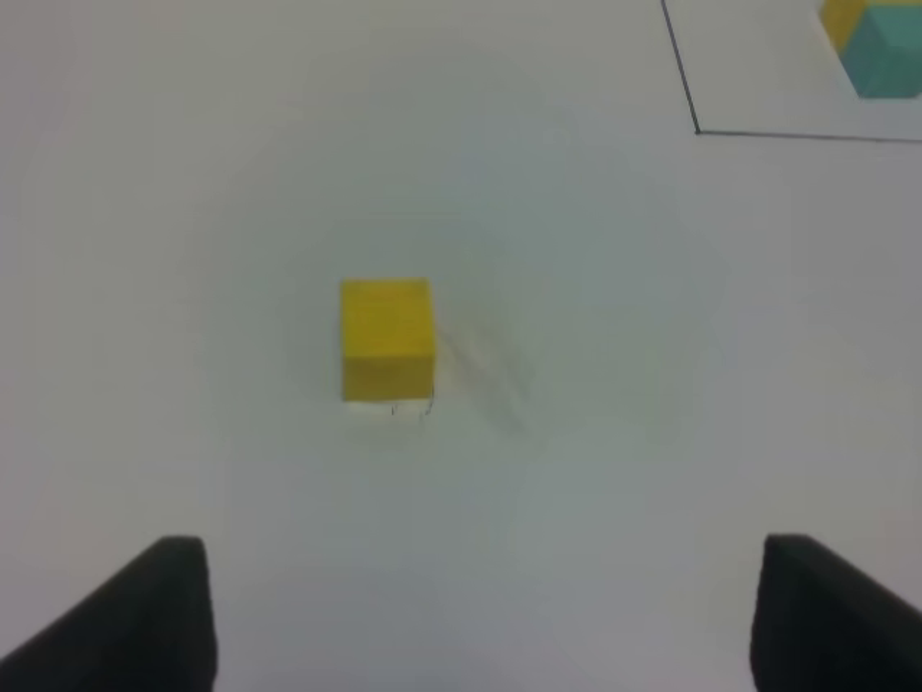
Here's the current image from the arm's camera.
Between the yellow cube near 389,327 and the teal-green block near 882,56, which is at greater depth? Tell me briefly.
The more distant is the teal-green block.

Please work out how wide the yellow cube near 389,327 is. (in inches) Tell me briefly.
1.5 inches, roughly.

